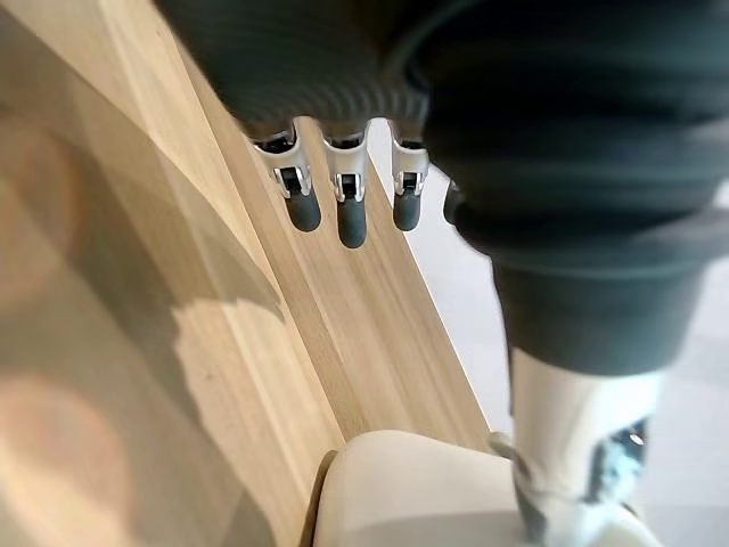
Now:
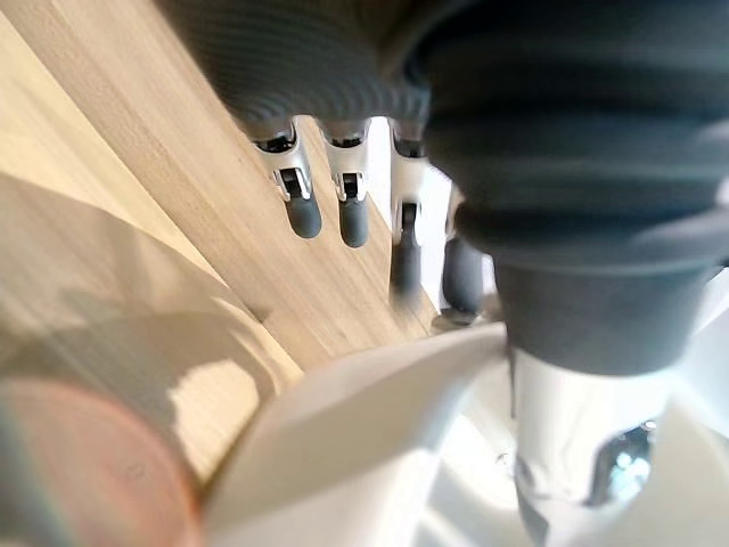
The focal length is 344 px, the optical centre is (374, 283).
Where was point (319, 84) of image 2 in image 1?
on the gripper
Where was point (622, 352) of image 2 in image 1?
on the gripper
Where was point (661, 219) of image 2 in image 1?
on the gripper
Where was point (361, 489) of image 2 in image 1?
out of view
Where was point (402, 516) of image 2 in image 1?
out of view
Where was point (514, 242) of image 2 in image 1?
on the gripper
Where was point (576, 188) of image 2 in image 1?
on the gripper
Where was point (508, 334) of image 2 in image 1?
on the gripper
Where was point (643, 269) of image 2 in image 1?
on the gripper
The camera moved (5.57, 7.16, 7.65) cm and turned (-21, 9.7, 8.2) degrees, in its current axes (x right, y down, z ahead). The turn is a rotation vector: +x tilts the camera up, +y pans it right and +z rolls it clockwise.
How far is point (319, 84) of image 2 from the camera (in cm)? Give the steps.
Match in image 1: it moves with the camera, so can't triangulate
Depth by eye ≈ 5.5 cm
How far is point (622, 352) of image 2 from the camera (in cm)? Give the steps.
Match in image 1: it moves with the camera, so can't triangulate
Depth by eye ≈ 5.1 cm
